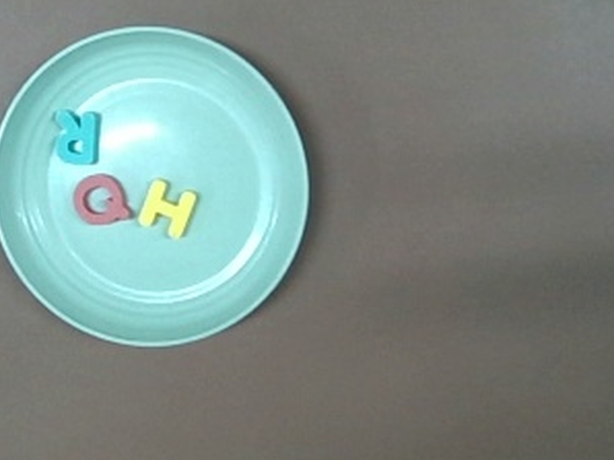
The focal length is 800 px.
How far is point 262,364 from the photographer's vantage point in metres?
0.53

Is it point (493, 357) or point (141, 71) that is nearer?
point (141, 71)

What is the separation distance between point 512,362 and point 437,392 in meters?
0.05

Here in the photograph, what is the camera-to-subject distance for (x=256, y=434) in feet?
1.77

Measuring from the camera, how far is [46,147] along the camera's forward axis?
50.3 cm

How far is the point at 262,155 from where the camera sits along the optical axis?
506 millimetres

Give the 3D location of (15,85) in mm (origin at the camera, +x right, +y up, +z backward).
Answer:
(-190, 94, -506)

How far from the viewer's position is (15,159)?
497mm

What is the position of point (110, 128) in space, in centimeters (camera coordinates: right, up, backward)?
(-12.7, 6.5, -50.6)

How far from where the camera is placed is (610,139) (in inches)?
20.55

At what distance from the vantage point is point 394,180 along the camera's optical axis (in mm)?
521

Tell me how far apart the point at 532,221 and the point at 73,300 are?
30.2 centimetres

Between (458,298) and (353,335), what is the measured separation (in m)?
0.07

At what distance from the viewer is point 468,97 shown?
0.52 metres

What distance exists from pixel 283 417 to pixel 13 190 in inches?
9.13

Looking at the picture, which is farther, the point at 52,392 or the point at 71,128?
the point at 52,392

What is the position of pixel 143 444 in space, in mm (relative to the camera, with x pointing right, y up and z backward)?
(-112, -146, -539)

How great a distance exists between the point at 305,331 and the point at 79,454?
17.7 cm

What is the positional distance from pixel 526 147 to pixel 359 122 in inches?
4.25

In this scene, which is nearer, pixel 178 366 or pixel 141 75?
pixel 141 75

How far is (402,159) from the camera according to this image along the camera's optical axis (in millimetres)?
519
